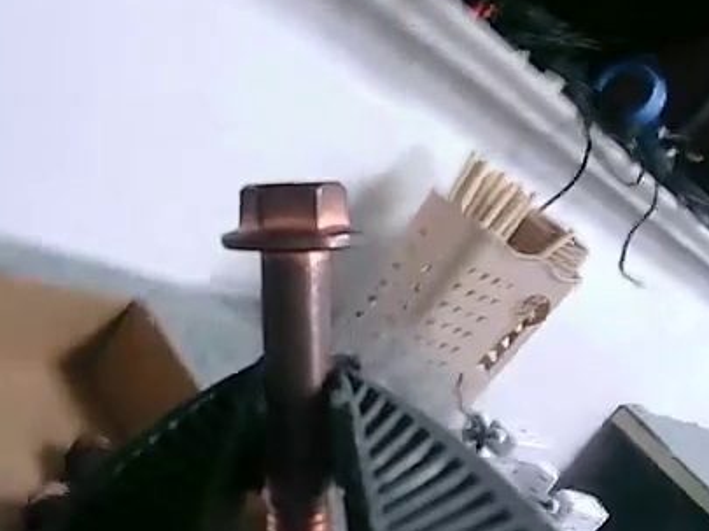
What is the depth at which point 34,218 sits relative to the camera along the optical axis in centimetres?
51.7

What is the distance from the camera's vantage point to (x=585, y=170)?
81.5 centimetres

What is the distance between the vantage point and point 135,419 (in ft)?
1.322

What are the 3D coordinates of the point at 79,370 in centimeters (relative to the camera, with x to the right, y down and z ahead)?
(-14.5, 5.5, 41.2)

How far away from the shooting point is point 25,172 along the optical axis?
496mm

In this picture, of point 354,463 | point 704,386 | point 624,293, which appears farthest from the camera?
point 704,386

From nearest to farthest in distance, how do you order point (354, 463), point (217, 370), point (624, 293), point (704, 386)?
point (354, 463), point (217, 370), point (624, 293), point (704, 386)

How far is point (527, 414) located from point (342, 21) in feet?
2.161

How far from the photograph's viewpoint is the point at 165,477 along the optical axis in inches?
3.96

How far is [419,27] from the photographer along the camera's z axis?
1.947 ft

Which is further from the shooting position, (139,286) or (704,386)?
(704,386)

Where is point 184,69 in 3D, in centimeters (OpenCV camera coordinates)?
(-11.2, -13.0, 51.8)

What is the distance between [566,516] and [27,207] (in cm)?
44.4

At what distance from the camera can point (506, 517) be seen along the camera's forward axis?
3.60 inches

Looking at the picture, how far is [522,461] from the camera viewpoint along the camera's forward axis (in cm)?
60.7

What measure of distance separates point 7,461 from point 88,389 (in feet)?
0.256

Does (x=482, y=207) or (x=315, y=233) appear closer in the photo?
(x=315, y=233)

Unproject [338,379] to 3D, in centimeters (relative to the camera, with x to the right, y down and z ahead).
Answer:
(-0.3, 1.8, 12.6)

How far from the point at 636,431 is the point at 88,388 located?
101.4 centimetres

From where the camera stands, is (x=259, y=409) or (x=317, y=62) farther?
(x=317, y=62)

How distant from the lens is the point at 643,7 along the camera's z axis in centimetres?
101.5

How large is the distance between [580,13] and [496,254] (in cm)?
47.7

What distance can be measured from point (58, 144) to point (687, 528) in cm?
110.7
